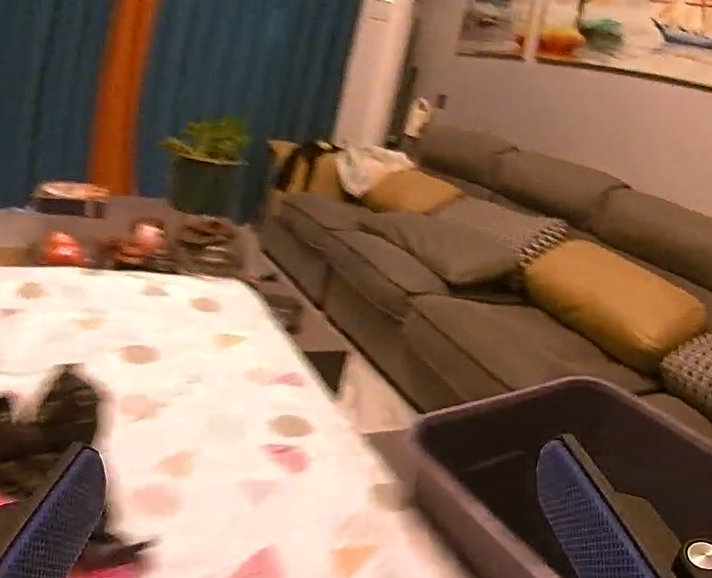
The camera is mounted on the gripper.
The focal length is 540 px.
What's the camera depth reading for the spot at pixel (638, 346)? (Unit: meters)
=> 1.42
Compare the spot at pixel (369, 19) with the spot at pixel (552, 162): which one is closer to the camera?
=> spot at pixel (552, 162)
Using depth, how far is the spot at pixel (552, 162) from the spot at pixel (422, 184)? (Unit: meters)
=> 0.64
